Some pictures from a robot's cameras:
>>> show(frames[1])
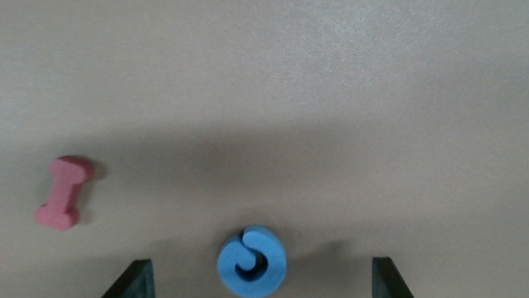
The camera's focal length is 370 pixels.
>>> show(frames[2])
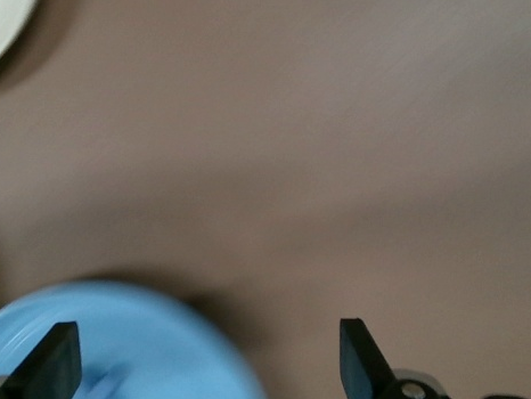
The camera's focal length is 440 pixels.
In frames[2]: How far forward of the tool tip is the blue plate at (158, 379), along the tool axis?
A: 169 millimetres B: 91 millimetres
B
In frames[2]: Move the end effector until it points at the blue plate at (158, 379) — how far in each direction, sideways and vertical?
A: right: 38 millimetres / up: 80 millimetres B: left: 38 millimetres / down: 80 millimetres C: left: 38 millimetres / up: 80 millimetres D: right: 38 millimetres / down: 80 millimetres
B
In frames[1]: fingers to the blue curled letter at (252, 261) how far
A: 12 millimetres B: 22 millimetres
A
